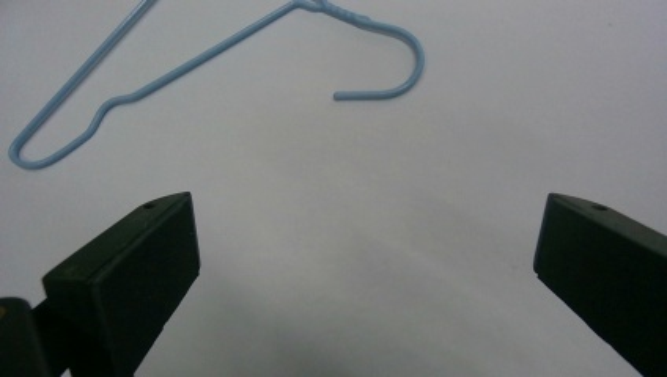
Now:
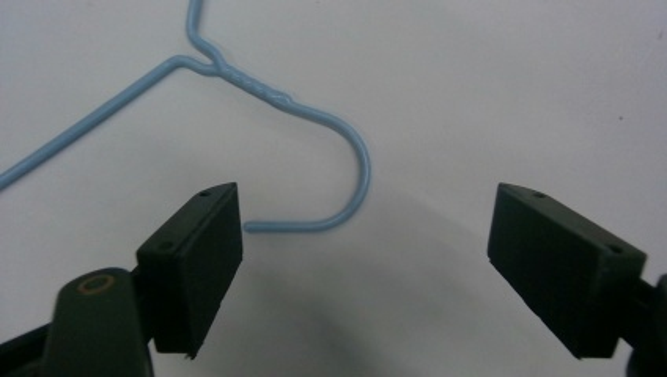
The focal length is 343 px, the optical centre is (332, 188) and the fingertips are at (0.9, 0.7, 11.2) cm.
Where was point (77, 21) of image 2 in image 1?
out of view
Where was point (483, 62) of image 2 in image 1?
out of view
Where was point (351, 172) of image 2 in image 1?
[411, 61]
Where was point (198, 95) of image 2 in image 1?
[307, 23]
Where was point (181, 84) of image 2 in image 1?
[296, 18]
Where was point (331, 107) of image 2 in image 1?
[397, 24]
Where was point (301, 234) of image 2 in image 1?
[374, 101]
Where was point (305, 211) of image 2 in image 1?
[378, 85]
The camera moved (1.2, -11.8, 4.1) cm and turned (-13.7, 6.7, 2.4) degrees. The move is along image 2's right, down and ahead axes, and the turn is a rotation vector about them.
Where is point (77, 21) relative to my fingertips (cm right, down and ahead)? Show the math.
Same point in image 1: out of view, so can't triangulate
Depth ~ 15.3 cm
Right of the camera = (x - centre x) * depth / focal length = (77 - 332) * 15.3 / 343 = -11.4 cm
Down from the camera = (y - centre y) * depth / focal length = (21 - 188) * 15.3 / 343 = -7.4 cm
From the fingertips = (right, down, depth) - fingertips = (-11.4, -7.4, 15.3) - (0.9, 0.7, 11.2) = (-12.3, -8.1, 4.1) cm
Between the fingers? no
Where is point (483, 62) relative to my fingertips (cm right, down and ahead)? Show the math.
Same point in image 1: out of view, so can't triangulate
Depth ~ 14.6 cm
Right of the camera = (x - centre x) * depth / focal length = (483 - 332) * 14.6 / 343 = 6.4 cm
Down from the camera = (y - centre y) * depth / focal length = (62 - 188) * 14.6 / 343 = -5.4 cm
From the fingertips = (right, down, depth) - fingertips = (6.4, -5.4, 14.6) - (0.9, 0.7, 11.2) = (5.5, -6.1, 3.4) cm
Between the fingers? no
